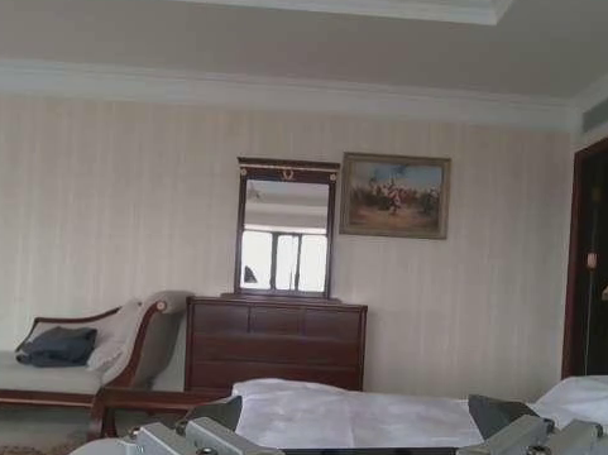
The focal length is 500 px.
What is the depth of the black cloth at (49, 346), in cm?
294.4
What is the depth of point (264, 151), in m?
3.638
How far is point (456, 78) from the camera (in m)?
3.451
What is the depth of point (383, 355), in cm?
368.5
